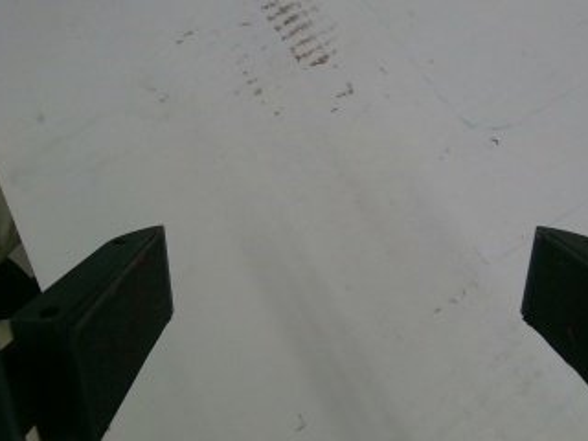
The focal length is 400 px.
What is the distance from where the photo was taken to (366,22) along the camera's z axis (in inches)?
12.31

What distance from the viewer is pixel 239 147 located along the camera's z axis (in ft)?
0.912

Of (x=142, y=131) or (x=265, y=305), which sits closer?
(x=265, y=305)

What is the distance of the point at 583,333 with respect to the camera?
78 millimetres

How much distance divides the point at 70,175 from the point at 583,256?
0.942 ft

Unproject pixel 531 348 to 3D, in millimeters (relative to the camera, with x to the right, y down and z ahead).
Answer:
(144, 78, 235)

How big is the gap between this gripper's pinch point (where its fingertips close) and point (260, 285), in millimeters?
144

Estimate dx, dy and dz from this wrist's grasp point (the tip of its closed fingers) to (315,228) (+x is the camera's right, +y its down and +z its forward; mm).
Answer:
(1, -3, 147)

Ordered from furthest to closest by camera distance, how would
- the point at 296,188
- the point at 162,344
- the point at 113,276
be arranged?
the point at 296,188
the point at 162,344
the point at 113,276

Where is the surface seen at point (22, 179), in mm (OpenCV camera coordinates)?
(-181, -28, 272)

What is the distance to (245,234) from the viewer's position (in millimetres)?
259

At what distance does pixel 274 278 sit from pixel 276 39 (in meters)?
0.185

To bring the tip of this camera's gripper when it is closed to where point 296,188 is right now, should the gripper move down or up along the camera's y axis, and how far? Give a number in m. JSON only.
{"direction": "up", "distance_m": 0.030}

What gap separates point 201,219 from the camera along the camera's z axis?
0.262 meters

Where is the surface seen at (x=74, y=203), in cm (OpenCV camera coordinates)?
(-14.4, -1.1, 26.6)

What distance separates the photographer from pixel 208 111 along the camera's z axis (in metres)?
0.287

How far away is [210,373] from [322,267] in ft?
0.300

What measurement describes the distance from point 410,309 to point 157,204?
17.6cm

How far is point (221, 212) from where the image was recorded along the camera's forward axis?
26.3 centimetres

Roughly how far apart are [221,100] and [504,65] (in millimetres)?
217

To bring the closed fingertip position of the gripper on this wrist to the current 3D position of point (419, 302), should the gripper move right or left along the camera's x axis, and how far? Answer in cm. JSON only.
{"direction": "right", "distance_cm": 6.5}

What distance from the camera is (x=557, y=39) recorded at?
0.308 meters

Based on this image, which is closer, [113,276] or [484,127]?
[113,276]

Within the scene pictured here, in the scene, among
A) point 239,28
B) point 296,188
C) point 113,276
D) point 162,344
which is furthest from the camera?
point 239,28

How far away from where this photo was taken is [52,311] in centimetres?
6.5

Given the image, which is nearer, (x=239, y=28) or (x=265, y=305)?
(x=265, y=305)

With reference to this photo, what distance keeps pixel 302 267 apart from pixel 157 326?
0.547ft
